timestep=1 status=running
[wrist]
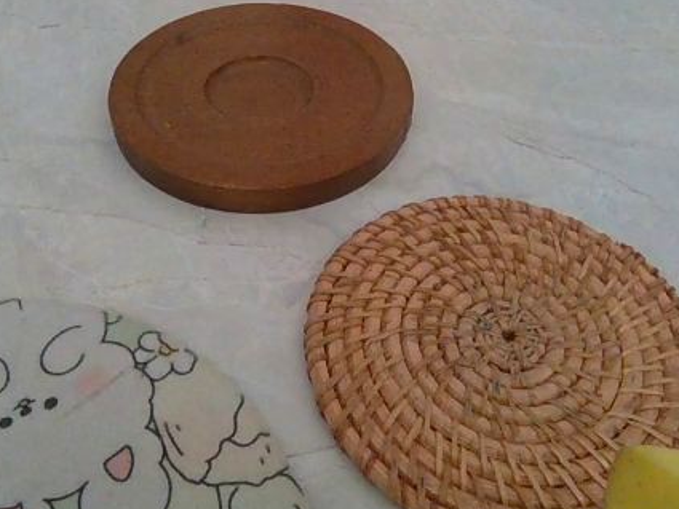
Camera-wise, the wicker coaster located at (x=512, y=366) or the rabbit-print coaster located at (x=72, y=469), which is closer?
the rabbit-print coaster
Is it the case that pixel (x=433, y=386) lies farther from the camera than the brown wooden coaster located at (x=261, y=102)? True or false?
false
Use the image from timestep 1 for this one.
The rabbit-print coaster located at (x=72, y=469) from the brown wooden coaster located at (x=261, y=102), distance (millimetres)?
138 millimetres
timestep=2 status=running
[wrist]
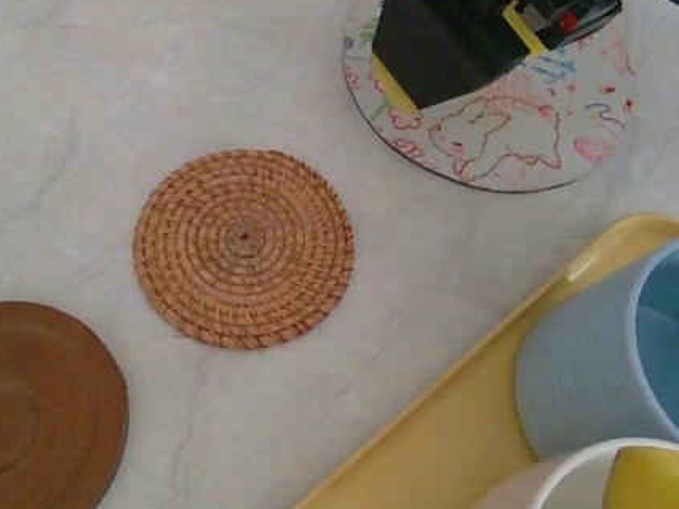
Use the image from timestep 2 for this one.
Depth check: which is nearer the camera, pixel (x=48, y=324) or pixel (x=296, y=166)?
pixel (x=48, y=324)
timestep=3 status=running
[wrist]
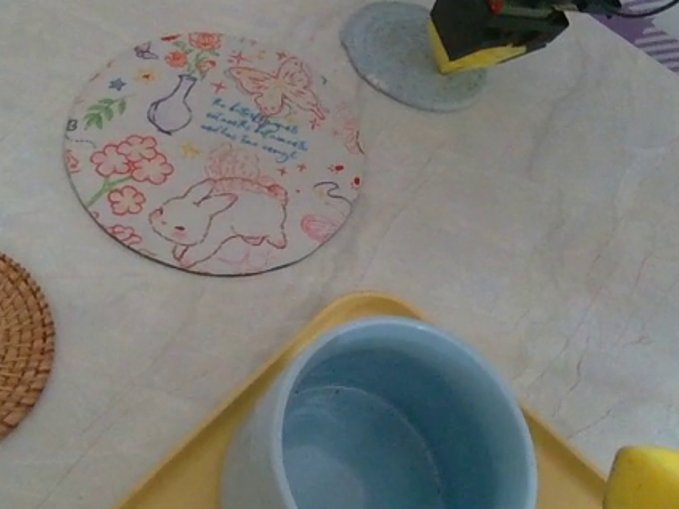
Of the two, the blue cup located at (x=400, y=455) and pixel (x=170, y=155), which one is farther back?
pixel (x=170, y=155)
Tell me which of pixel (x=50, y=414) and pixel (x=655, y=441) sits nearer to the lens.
pixel (x=50, y=414)
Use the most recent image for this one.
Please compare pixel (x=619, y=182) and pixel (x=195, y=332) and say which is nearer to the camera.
pixel (x=195, y=332)
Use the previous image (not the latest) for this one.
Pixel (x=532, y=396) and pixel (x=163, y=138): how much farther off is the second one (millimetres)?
56 millimetres
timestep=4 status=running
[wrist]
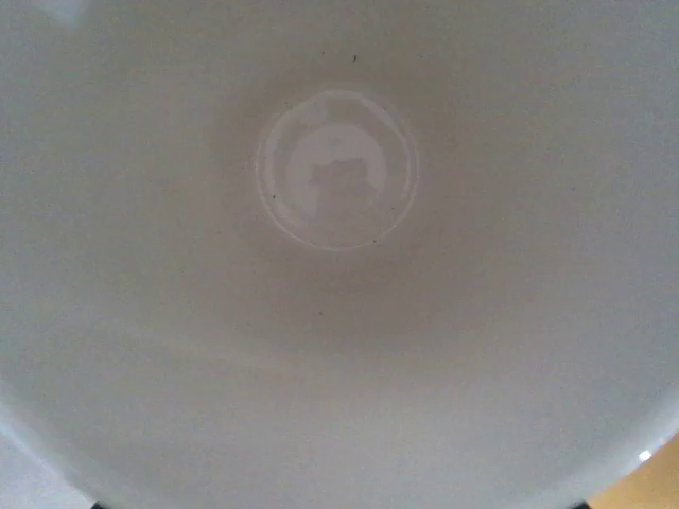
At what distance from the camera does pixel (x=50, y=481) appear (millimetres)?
233 millimetres
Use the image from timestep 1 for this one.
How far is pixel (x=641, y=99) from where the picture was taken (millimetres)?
250 millimetres
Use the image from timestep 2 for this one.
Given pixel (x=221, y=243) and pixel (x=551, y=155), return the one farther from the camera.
pixel (x=551, y=155)
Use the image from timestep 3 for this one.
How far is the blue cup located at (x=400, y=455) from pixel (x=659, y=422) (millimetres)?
153 millimetres
